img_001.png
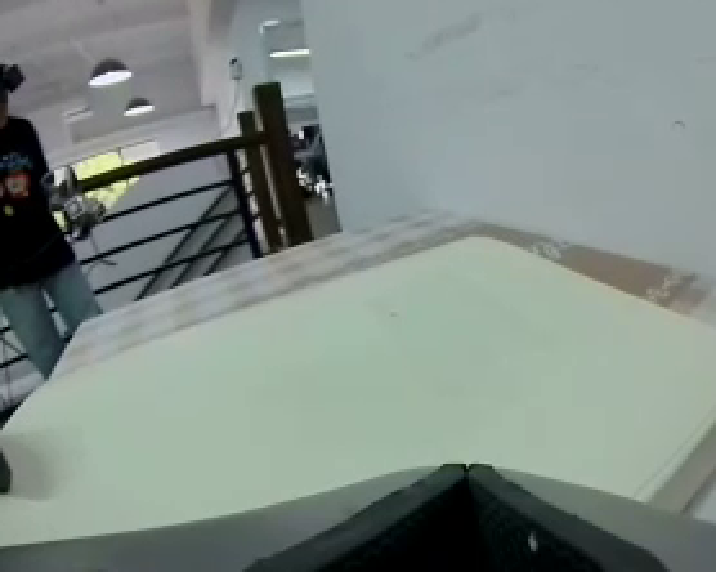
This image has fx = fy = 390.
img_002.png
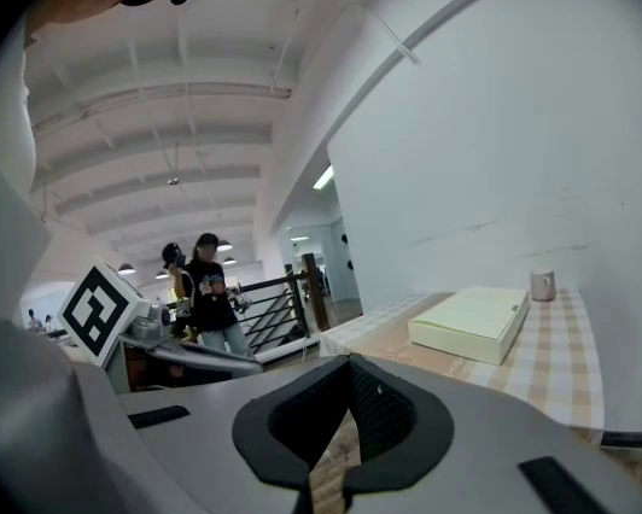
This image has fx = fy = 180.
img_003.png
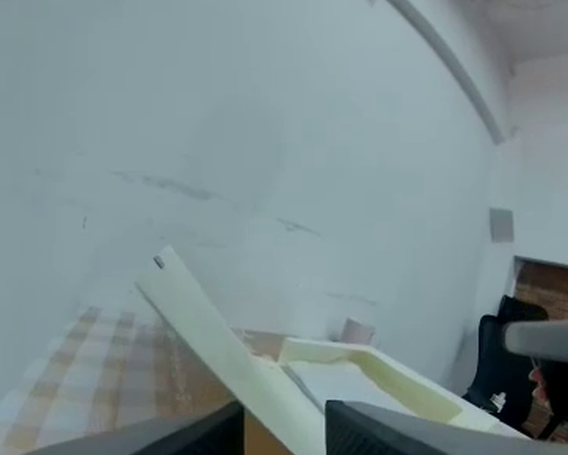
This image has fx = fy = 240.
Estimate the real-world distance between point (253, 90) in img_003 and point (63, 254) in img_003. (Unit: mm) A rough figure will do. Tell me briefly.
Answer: Around 556 mm.
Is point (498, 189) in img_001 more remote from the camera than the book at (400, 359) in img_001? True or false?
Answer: true
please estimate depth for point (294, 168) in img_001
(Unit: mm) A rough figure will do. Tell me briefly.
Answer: About 2334 mm from the camera.
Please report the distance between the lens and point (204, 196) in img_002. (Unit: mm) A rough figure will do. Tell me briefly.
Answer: Looks like 4504 mm.
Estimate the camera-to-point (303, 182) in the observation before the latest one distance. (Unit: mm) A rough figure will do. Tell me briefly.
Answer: It's roughly 2331 mm from the lens.
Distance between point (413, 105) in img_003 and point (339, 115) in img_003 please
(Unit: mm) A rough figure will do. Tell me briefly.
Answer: I'd say 404 mm.
